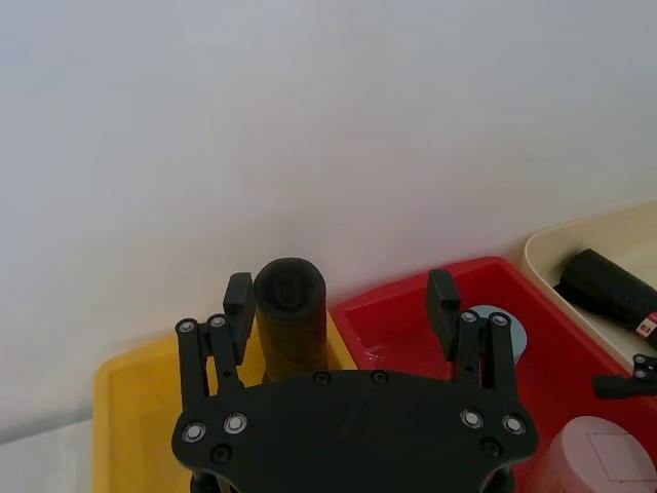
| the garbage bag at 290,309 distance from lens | 22.0 cm |
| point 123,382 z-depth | 30.7 cm |
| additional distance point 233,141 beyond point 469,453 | 15.0 cm |
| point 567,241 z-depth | 43.4 cm |
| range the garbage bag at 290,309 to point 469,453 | 14.0 cm |
